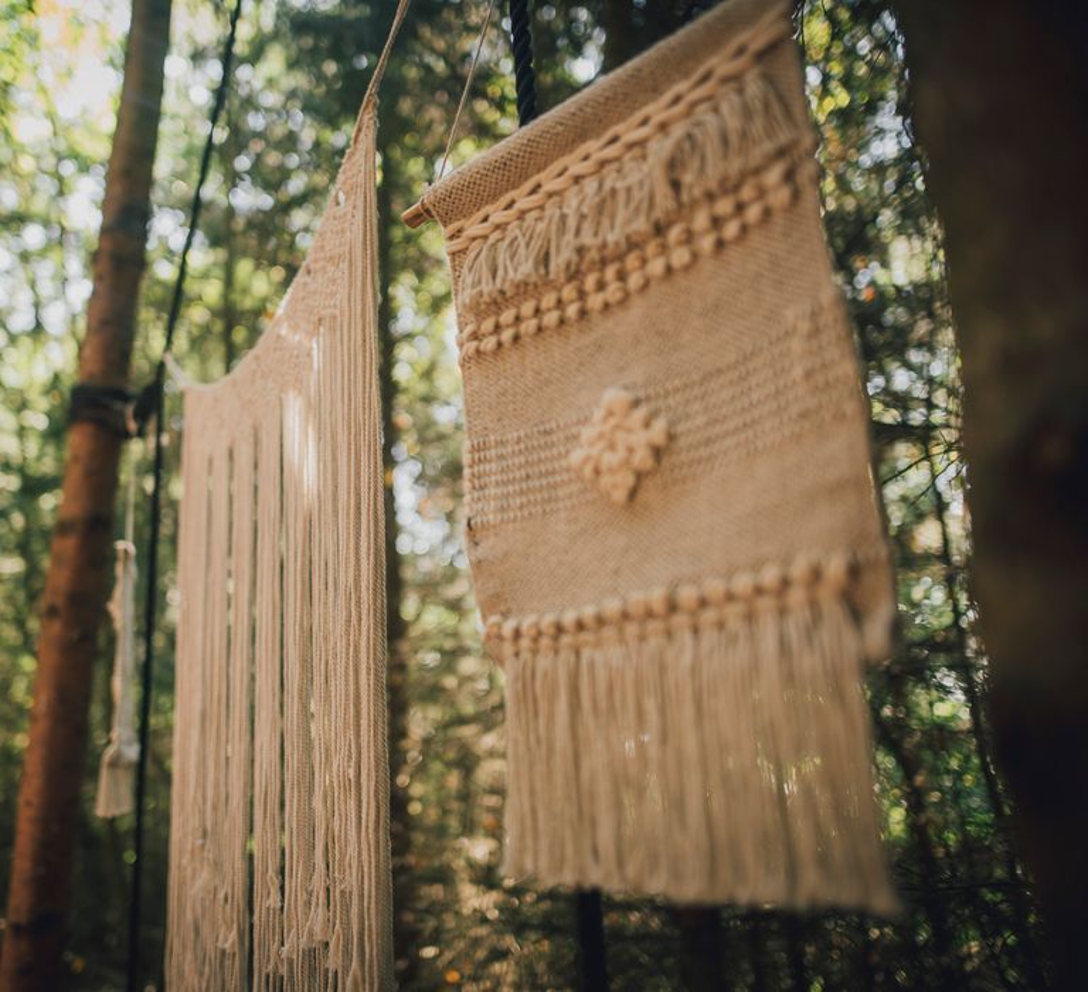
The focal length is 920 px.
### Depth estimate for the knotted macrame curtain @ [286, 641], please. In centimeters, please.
97

